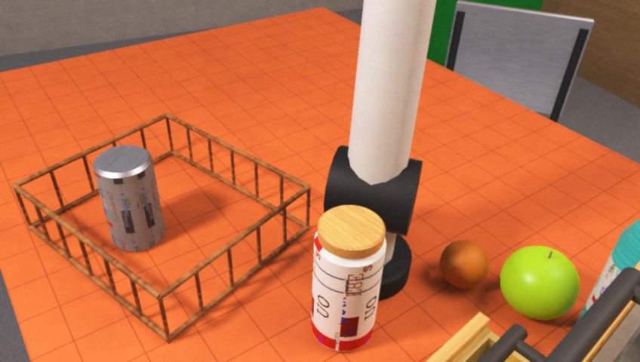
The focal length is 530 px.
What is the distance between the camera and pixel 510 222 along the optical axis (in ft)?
2.412

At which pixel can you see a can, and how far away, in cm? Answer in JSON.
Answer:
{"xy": [130, 197], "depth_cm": 60.9}

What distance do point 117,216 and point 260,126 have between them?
352 millimetres

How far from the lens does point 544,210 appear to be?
29.90 inches

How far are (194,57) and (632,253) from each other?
918mm

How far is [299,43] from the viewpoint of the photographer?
4.008ft

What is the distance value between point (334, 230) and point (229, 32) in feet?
2.949

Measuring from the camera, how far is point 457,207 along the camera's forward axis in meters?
0.758

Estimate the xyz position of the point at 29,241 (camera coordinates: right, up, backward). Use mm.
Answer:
(-368, -77, -671)

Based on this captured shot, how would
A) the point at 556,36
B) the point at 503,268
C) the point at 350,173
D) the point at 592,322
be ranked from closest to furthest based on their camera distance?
the point at 592,322 < the point at 350,173 < the point at 503,268 < the point at 556,36

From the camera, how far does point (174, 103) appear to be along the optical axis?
97.2cm

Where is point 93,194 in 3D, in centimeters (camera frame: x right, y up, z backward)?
(-31.8, -1.9, -74.2)

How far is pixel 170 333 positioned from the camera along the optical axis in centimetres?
55.8

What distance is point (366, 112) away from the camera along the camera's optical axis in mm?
505

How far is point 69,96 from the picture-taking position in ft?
3.216

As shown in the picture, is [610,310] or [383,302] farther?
[383,302]

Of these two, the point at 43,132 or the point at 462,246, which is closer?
the point at 462,246

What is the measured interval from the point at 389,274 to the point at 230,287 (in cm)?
18.3

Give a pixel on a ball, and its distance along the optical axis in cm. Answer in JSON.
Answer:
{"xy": [464, 264], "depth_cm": 60.1}

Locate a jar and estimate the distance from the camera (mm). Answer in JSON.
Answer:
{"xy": [346, 276], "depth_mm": 484}
